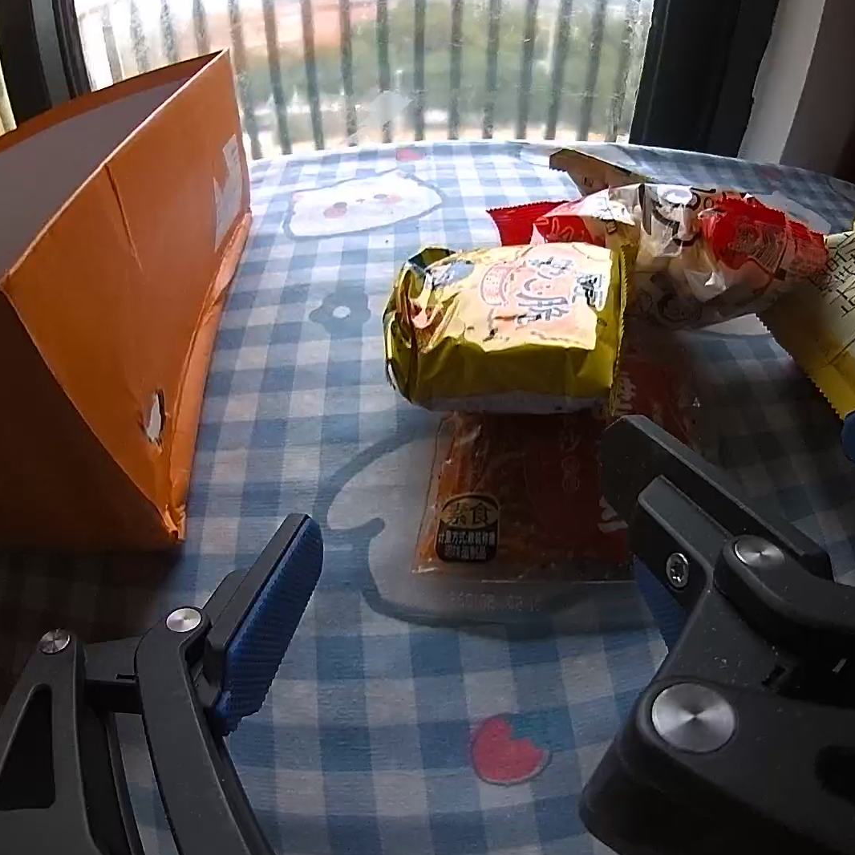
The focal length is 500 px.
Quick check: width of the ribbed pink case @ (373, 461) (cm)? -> not in view
From this photo, how wide is the gold packet @ (513, 326) (cm)? -> 7.6
